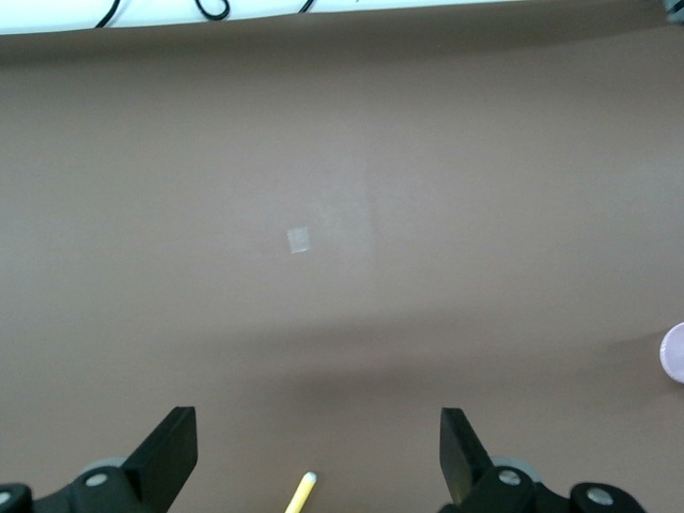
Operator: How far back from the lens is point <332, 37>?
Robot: Estimated at 51.8 centimeters.
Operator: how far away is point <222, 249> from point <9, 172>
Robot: I'd say 28.2 centimeters.
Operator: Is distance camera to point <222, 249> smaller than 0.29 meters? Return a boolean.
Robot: false
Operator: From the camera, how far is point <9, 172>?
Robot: Roughly 51.1 centimeters.
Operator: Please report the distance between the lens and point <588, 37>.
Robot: 52.2 centimeters from the camera.
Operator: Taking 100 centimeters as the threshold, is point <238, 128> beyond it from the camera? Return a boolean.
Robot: false
